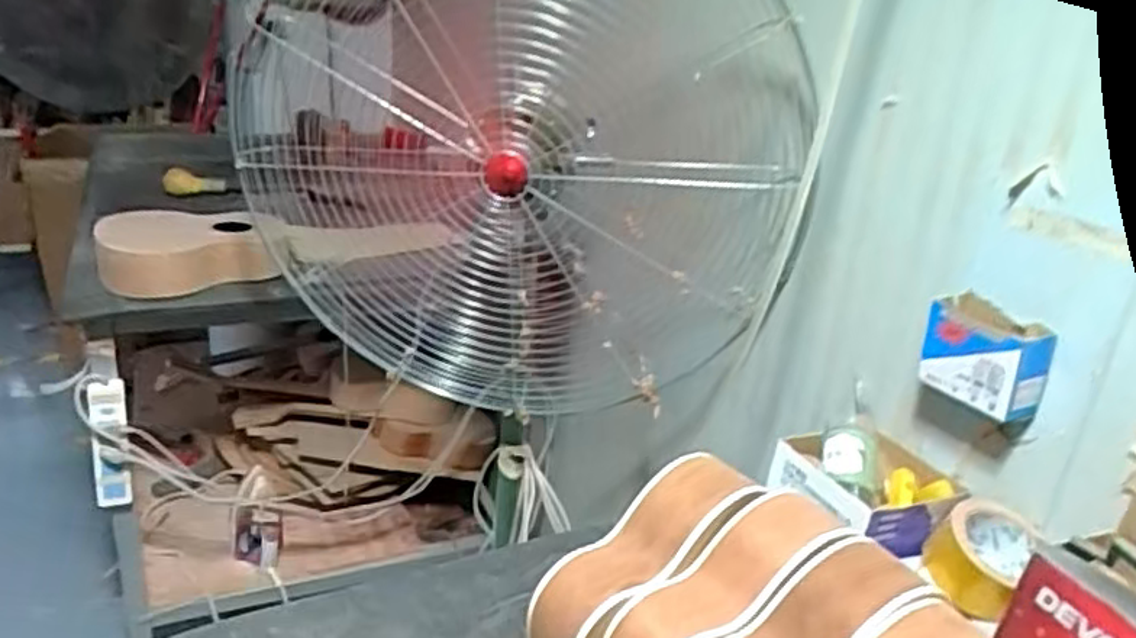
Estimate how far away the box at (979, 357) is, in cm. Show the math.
Opposite edges: (926, 329), (1046, 384)
Actual size ≈ 13.3 cm
Size in the image = √((1046 − 926)² + (384 − 329)²) = 132 px
Focal length ≈ 860 px
Distance from the camera = focal length × actual size ÷ size in the image = 860 × 13.3 ÷ 132 = 86.7 cm
